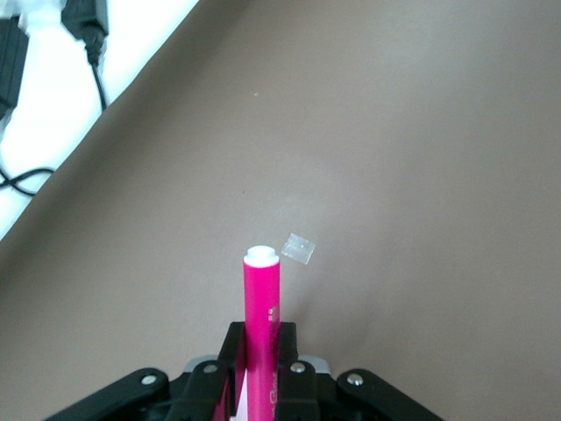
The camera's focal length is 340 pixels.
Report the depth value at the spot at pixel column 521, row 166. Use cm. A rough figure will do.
36 cm

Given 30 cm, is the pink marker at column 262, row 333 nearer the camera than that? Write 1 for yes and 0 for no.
1

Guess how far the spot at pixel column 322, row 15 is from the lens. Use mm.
404 mm

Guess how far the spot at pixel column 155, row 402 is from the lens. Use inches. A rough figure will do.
4 in

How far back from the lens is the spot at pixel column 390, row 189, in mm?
356 mm

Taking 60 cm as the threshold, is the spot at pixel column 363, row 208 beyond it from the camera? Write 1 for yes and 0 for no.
0

